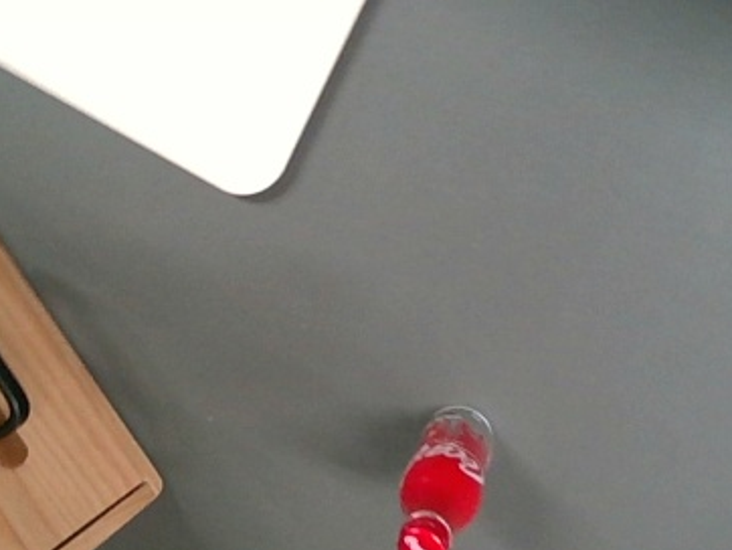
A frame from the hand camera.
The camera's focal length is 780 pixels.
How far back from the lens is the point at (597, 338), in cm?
56.4
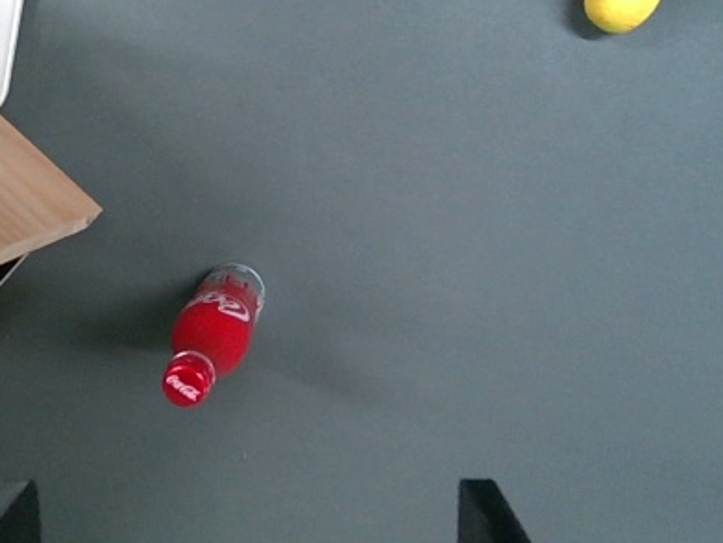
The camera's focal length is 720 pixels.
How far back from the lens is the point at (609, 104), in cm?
56.5
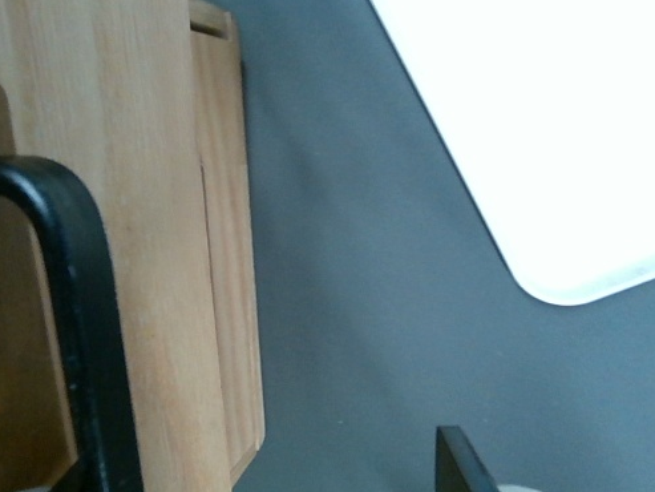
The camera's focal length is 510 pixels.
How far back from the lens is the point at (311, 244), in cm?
39.0
